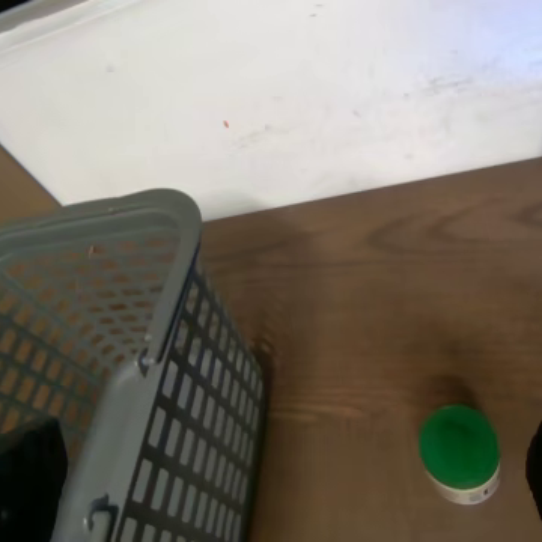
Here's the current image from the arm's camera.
Q1. Hey, how wide's the ribbed green cap at pixel [458, 437]? Answer in a sentence.
A1. It measures about 0.062 metres.

Q2. Need depth of the ribbed green cap at pixel [458, 437] from the camera. Answer in a sentence.
A2. I'd estimate 0.414 metres.

